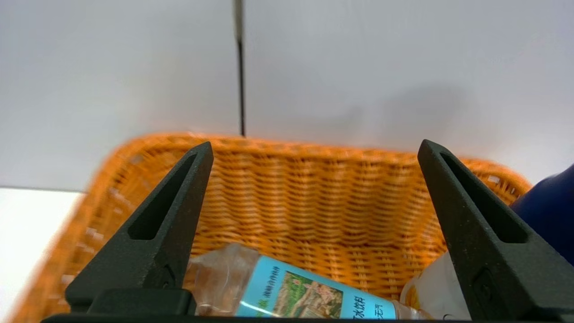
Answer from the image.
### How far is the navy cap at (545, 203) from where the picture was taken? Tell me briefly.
Estimated at 10.5 centimetres.

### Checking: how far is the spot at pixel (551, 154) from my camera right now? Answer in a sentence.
It's about 22.3 centimetres away.

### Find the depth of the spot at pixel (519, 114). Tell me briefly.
Roughly 19.3 centimetres.

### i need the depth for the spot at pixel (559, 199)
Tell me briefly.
10.0 centimetres, roughly.

